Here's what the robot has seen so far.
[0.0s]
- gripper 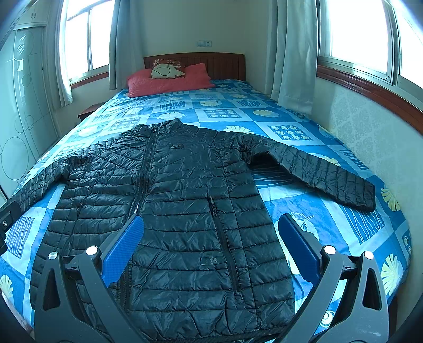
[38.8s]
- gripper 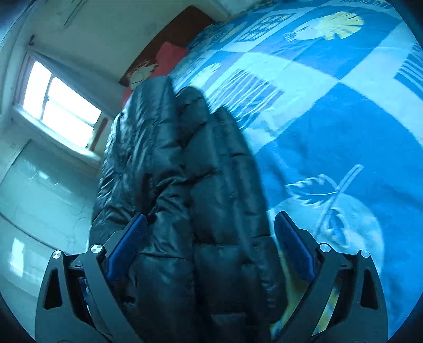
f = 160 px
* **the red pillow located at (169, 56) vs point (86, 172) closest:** the red pillow located at (169, 56)
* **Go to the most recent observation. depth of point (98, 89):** 131 centimetres
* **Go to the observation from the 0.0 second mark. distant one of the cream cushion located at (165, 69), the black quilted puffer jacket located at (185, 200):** the cream cushion
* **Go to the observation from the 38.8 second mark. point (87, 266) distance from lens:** 5 centimetres
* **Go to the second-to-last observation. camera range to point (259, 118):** 71 centimetres
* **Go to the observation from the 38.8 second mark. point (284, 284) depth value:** 8 centimetres
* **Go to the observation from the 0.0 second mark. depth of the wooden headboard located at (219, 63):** 150 centimetres
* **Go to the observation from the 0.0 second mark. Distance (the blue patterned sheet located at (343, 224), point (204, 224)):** 30 centimetres
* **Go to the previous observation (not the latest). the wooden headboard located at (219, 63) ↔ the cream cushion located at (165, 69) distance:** 62 centimetres
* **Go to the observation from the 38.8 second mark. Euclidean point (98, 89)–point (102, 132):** 66 centimetres
